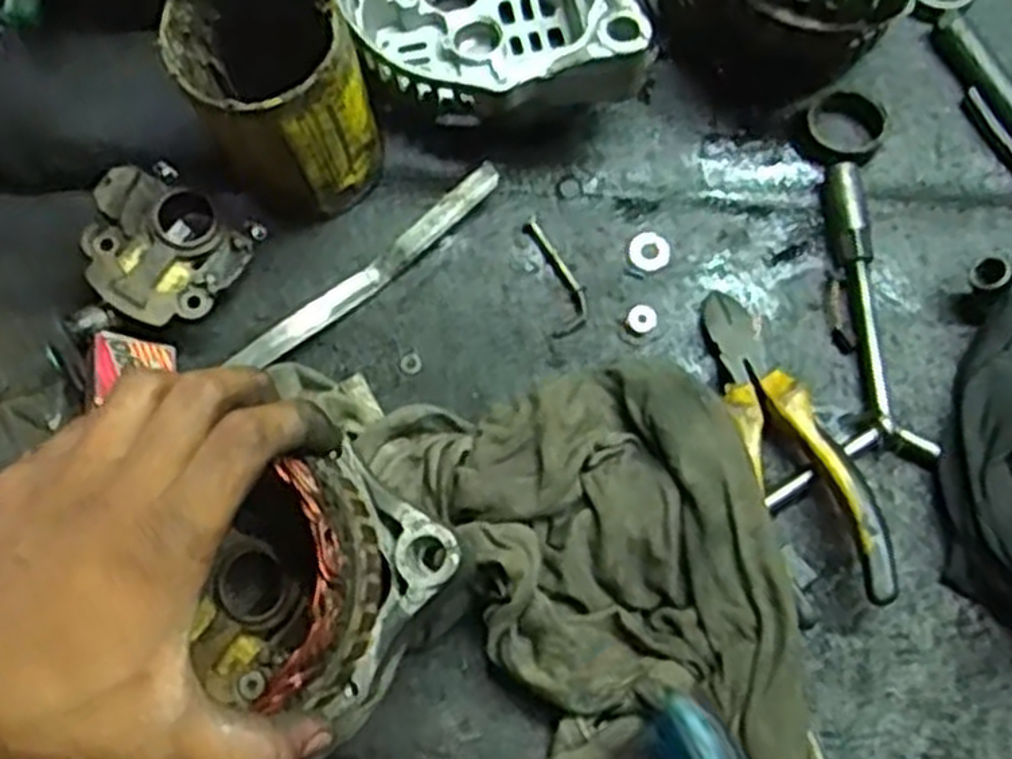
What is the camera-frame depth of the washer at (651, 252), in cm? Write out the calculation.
Edge pixels: (627, 252), (670, 252)
Actual span across the line of sight ≈ 2.2 cm
Apparent span = 670 - 627 = 43 px
Focal length ≈ 980 px
Depth = focal length * actual span / apparent span = 980 * 2.2 / 43 = 50.1 cm
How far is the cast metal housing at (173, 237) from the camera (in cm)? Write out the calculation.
Edge pixels: (92, 193), (245, 270)
Actual span across the line of sight ≈ 8.3 cm
Apparent span = sqrt((245 - 92)^2 + (270 - 193)^2) = 171 px
Depth = focal length * actual span / apparent span = 980 * 8.3 / 171 = 47.6 cm
